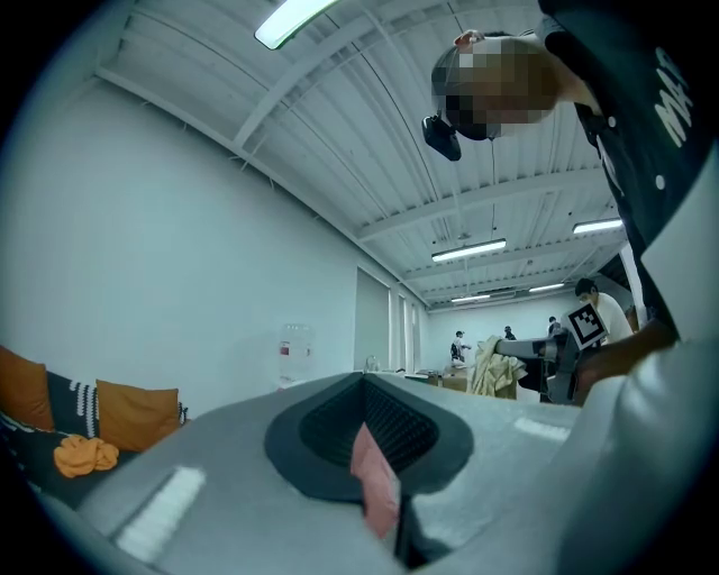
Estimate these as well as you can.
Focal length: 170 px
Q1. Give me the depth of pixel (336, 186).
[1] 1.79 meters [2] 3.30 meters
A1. [1]

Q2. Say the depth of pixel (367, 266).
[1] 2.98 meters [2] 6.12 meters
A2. [1]

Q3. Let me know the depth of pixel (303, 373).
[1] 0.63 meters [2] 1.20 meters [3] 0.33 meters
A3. [2]

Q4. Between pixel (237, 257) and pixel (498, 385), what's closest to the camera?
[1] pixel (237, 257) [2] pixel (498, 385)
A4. [2]

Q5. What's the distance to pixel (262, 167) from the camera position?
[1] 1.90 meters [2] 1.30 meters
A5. [2]

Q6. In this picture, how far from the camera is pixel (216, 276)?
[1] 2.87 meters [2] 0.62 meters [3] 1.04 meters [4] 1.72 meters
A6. [3]

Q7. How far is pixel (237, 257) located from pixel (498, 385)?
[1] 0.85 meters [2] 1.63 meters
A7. [2]

